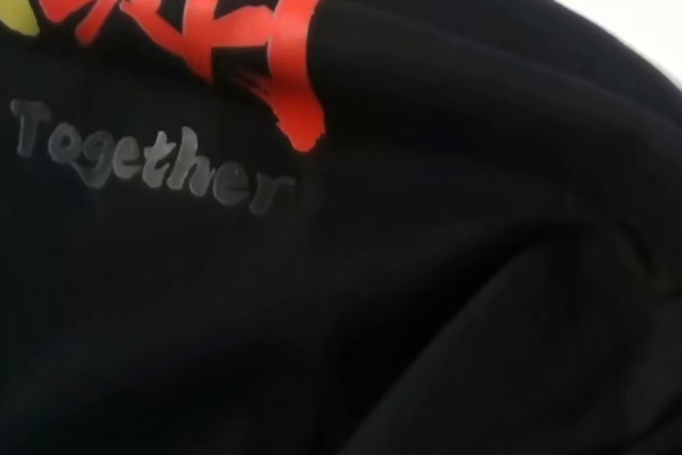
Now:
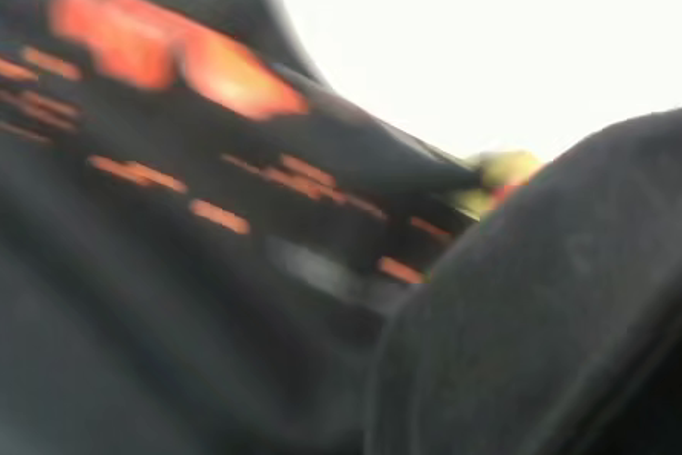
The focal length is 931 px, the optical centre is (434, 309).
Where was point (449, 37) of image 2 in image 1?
out of view
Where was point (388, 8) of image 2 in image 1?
out of view
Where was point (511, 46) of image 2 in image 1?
out of view
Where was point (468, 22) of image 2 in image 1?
out of view
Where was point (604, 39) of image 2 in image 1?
out of view
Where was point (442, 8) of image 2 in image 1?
out of view
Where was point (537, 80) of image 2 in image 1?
out of view
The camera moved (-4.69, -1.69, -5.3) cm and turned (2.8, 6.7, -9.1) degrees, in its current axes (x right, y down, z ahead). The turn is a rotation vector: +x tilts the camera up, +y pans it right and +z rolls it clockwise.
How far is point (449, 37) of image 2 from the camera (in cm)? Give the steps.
Same point in image 1: out of view, so can't triangulate
Estimated depth: about 29.4 cm
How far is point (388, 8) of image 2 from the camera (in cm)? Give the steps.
Same point in image 1: out of view, so can't triangulate
Estimated depth: about 29.6 cm
